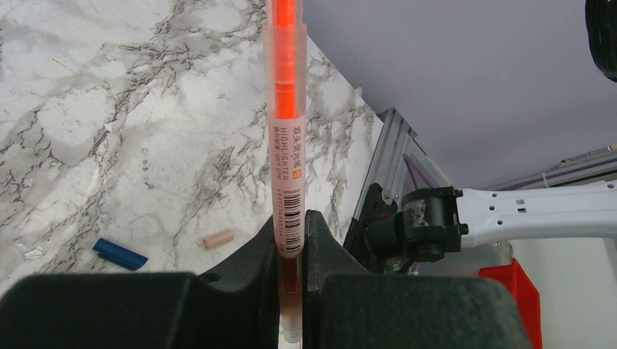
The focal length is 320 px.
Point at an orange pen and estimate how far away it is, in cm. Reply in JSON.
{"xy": [286, 28], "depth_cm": 6.8}
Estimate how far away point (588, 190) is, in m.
0.336
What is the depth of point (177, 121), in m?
0.344
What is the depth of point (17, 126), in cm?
25.0
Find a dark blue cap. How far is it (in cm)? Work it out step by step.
Location: (114, 254)
Opposite edges: (95, 245), (142, 265)
Span in the image = sqrt((142 - 95)^2 + (265 - 245)^2) = 51 px
True span: about 4.0 cm
Distance = focal length * true span / span in the image = 320 * 4.0 / 51 = 25.1 cm
